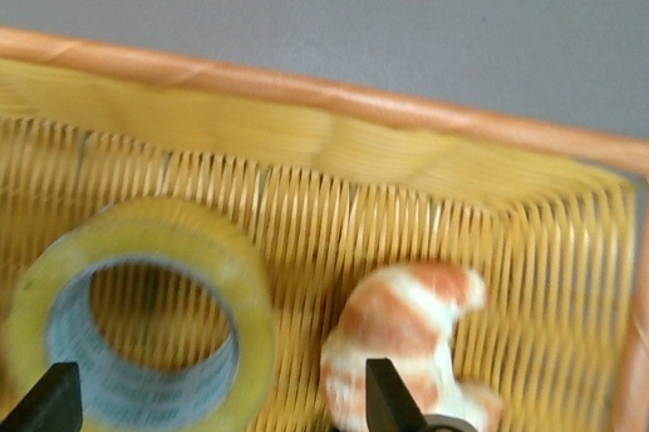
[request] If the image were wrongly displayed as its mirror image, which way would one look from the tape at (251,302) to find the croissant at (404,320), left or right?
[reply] left
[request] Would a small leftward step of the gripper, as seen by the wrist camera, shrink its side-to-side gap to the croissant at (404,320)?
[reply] no
